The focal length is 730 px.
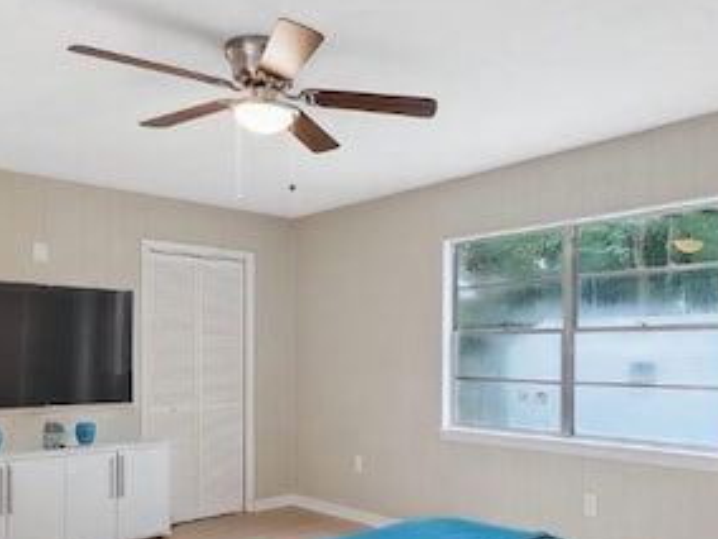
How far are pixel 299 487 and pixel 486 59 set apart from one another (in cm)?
430

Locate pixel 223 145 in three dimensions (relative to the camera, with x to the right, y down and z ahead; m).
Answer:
(-0.73, -0.68, 4.42)

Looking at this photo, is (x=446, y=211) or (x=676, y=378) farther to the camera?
(x=446, y=211)

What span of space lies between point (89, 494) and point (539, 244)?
10.9 ft

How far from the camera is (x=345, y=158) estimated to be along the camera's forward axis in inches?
180

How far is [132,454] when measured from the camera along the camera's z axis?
5.10m

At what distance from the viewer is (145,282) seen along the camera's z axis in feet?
18.7

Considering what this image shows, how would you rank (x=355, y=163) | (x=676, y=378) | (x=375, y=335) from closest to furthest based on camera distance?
(x=676, y=378), (x=355, y=163), (x=375, y=335)

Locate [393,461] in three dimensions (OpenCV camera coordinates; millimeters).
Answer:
(272, 1433, 5298)

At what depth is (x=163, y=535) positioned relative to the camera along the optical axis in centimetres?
519

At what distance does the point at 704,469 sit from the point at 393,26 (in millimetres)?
2538

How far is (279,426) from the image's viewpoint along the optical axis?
6258 millimetres

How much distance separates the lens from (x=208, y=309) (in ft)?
19.7

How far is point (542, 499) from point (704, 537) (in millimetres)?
1062

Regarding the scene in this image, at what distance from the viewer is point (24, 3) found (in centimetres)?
280

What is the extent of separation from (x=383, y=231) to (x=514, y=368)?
1551 millimetres

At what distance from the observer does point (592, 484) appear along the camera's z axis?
3.93 metres

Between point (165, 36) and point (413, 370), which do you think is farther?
point (413, 370)

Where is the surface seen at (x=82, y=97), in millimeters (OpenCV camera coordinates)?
(-1251, -775, 3722)

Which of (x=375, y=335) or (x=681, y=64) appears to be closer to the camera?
(x=681, y=64)

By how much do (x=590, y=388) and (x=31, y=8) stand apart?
324 centimetres

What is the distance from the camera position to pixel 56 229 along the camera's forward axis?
211 inches

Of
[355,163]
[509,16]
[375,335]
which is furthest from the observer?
[375,335]
